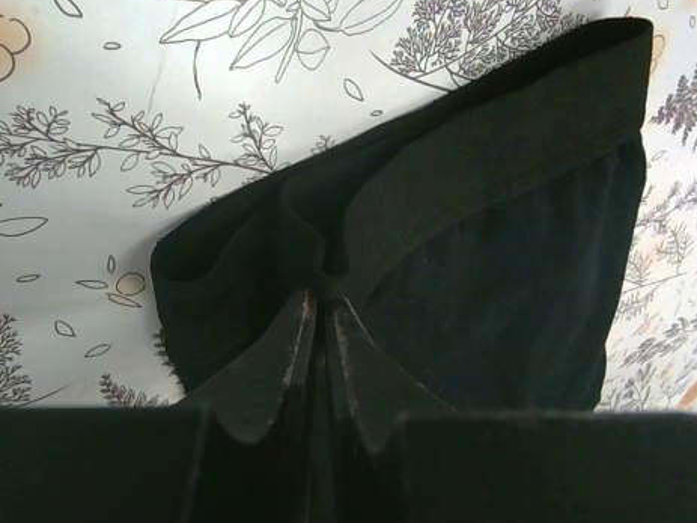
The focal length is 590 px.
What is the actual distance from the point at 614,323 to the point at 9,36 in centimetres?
33.0

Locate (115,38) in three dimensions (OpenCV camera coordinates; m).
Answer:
(-0.047, -0.045, 0.115)

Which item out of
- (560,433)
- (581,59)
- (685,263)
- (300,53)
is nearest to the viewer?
(560,433)

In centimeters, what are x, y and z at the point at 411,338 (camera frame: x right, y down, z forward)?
(2.3, 2.8, 22.3)

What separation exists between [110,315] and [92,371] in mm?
18

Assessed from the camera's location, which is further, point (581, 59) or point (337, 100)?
point (581, 59)

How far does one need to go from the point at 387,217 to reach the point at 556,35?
3.15 inches

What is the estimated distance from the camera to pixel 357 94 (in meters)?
0.156

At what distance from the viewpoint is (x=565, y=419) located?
0.112 feet

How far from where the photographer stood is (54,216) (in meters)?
0.128

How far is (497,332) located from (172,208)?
156 mm

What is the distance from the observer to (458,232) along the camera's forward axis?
0.207m

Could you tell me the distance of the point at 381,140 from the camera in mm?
168

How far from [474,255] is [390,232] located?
0.048 meters

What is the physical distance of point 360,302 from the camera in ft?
0.608

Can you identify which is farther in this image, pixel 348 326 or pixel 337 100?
pixel 337 100

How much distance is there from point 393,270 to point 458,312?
46 millimetres

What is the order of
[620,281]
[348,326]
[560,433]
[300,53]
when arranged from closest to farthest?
[560,433] → [348,326] → [300,53] → [620,281]

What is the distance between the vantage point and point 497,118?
0.606ft

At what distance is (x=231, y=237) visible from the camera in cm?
15.5

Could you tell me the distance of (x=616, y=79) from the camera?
0.656ft

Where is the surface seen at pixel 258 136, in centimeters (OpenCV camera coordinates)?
(-2.3, -3.1, 14.6)

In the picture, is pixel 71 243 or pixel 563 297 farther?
pixel 563 297
